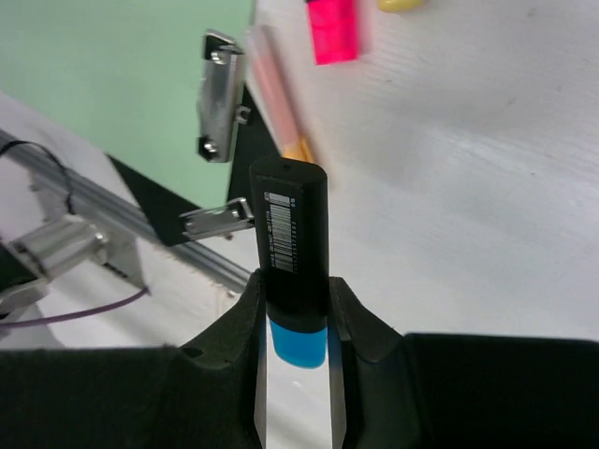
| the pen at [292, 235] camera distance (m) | 0.115 |
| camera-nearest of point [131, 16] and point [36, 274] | point [131, 16] |
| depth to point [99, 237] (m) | 0.468 |
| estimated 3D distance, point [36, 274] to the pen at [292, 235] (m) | 0.418 |
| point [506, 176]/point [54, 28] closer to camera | point [506, 176] |
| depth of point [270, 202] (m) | 0.110 |
